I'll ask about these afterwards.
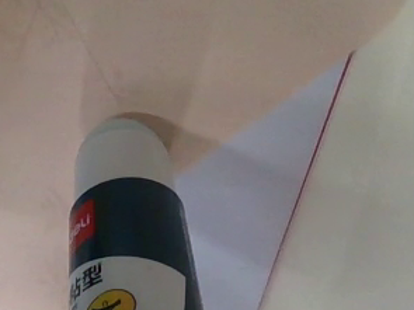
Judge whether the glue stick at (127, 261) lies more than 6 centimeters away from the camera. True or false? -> True.
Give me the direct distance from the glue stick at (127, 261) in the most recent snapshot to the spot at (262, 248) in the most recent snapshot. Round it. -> 5 centimeters.
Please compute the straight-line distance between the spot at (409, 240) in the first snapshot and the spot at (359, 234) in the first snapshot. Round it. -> 1 centimeter.
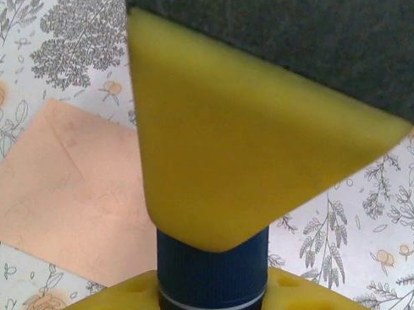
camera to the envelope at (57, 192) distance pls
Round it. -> 23 centimeters.
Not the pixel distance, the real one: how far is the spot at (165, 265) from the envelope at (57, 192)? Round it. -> 19 centimeters.
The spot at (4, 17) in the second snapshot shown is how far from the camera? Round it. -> 29 centimeters.
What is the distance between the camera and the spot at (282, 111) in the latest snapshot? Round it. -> 3 centimeters.
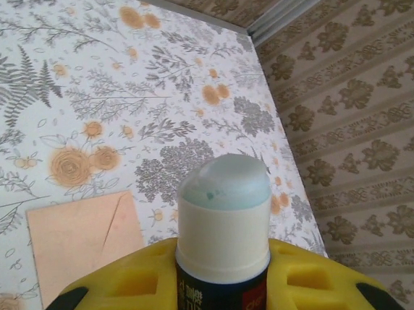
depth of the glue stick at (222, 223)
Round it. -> 6 centimeters.
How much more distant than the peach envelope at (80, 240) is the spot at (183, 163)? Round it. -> 13 centimeters.
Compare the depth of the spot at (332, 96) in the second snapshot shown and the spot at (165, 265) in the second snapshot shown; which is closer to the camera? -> The spot at (332, 96) in the second snapshot shown.
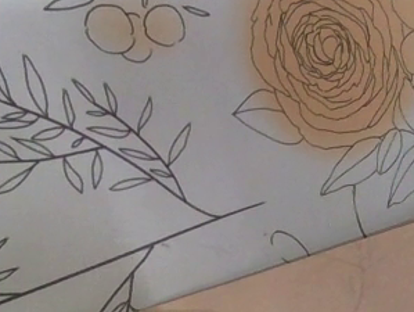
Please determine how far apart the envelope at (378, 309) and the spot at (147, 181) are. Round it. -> 6 centimeters.
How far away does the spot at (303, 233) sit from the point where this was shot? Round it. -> 11 centimeters.
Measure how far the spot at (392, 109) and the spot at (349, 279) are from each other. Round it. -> 4 centimeters.
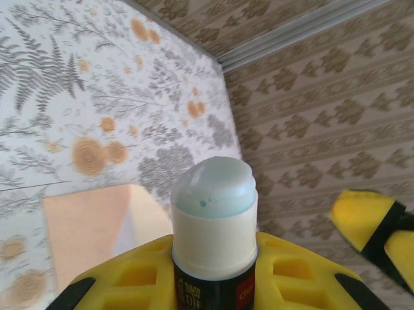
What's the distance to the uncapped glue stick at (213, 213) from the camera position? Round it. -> 6 centimeters.
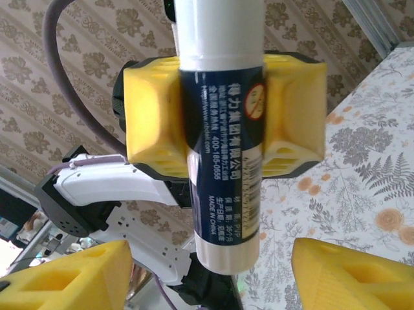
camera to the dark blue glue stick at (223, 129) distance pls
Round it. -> 7 centimeters.
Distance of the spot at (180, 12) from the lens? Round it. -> 7 centimeters.
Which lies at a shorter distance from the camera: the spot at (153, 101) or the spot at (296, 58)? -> The spot at (153, 101).
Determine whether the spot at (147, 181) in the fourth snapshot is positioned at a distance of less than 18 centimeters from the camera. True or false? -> True.
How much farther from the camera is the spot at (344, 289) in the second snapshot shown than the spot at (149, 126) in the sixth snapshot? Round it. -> 16 centimeters.
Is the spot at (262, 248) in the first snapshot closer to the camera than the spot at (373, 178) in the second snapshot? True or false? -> True.
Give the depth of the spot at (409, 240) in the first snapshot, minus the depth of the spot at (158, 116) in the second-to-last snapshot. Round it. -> -30 centimeters.
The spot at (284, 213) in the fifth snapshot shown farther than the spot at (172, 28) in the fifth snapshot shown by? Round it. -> 15 centimeters.
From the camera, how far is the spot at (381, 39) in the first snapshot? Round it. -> 12 centimeters.
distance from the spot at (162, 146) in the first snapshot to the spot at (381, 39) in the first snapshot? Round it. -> 5 centimeters.
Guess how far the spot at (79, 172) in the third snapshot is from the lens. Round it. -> 32 centimeters.
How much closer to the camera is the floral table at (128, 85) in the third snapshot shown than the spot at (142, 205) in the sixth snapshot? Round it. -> 42 centimeters.
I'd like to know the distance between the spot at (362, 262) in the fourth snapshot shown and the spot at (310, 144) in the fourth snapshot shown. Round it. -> 3 centimeters.
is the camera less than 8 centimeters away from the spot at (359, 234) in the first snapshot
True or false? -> False.
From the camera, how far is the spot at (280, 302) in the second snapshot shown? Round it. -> 7 centimeters.
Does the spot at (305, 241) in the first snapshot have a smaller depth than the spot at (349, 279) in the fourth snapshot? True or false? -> False.
